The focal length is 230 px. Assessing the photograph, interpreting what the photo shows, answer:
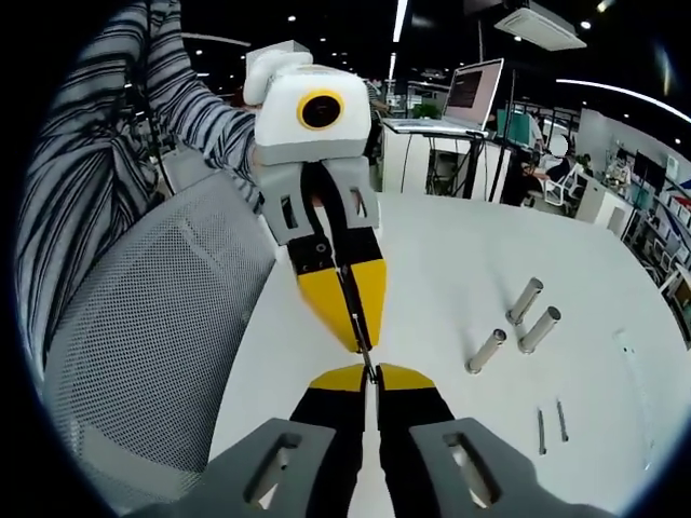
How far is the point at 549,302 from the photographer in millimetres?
259

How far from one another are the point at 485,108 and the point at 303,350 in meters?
0.675

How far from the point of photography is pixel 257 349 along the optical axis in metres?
0.217

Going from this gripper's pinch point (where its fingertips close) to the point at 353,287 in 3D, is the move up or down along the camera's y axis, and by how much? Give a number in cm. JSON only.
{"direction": "up", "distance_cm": 4.9}

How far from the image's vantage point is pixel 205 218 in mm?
243

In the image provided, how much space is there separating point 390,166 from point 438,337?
197.2 centimetres

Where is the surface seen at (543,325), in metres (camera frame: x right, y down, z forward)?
(0.194, 0.065, 0.176)

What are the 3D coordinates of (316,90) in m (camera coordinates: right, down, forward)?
(-0.023, -0.093, 0.095)

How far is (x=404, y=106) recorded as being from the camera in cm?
337.3

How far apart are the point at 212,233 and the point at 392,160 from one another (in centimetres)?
193.7

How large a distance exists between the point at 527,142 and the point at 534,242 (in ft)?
4.610

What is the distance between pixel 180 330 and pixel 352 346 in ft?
0.666

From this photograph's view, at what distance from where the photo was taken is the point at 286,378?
194 millimetres

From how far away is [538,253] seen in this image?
35.7 centimetres

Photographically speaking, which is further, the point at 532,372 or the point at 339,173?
the point at 532,372

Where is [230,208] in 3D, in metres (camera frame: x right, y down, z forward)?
(-0.186, -0.079, 0.285)

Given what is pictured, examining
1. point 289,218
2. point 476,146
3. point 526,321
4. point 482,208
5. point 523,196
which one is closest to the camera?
point 289,218

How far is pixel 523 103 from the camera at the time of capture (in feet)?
9.657

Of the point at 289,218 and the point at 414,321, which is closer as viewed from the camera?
the point at 289,218

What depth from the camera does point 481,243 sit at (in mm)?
376

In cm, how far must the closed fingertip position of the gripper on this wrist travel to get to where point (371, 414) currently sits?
8.3

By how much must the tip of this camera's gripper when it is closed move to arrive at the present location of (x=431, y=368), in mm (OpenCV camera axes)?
(68, 43, 78)

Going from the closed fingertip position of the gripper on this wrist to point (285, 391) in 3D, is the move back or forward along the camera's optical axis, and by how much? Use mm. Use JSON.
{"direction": "forward", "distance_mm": 58}

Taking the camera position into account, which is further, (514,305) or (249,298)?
(249,298)

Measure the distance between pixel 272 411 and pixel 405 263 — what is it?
0.258 metres

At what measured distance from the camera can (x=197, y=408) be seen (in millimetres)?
159

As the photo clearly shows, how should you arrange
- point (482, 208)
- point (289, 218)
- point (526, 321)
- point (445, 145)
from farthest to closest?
1. point (445, 145)
2. point (482, 208)
3. point (526, 321)
4. point (289, 218)
